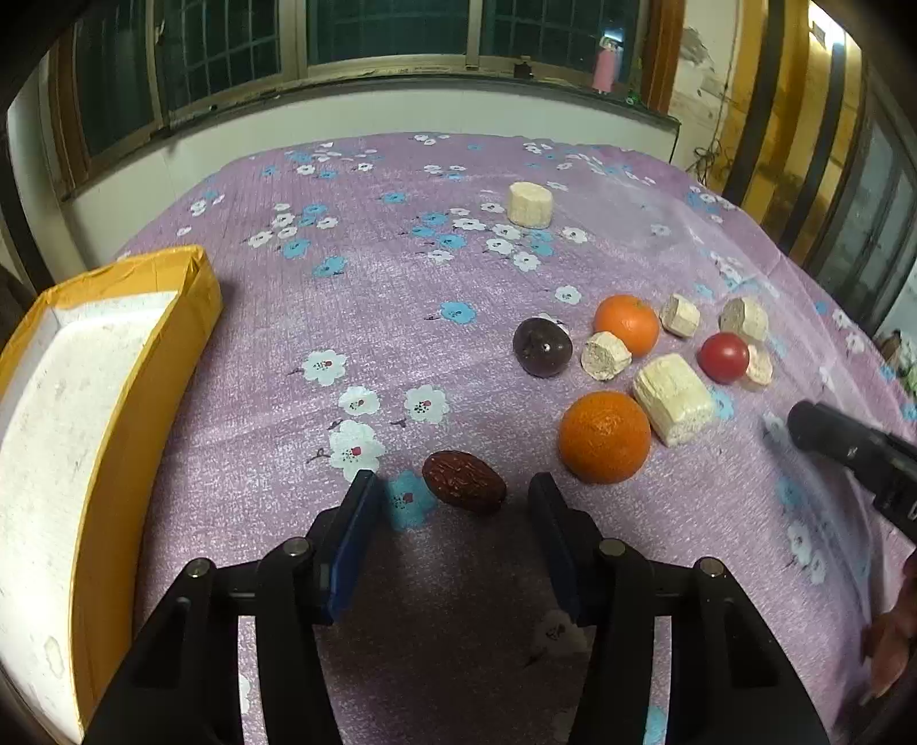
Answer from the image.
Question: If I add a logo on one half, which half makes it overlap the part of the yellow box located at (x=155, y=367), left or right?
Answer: Left

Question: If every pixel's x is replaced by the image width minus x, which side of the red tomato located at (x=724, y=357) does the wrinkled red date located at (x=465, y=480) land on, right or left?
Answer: Right

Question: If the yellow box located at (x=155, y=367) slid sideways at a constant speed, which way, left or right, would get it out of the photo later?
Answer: Right

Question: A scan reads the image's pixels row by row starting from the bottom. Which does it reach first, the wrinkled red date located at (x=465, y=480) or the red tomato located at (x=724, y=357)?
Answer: The wrinkled red date

